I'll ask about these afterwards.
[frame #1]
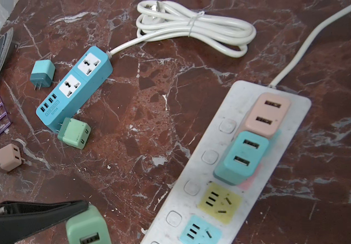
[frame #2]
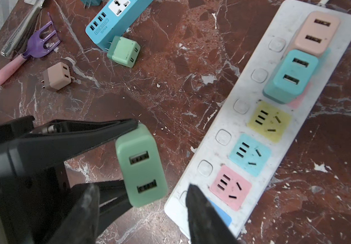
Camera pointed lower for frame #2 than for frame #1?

yes

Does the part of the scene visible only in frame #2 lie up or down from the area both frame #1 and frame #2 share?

down

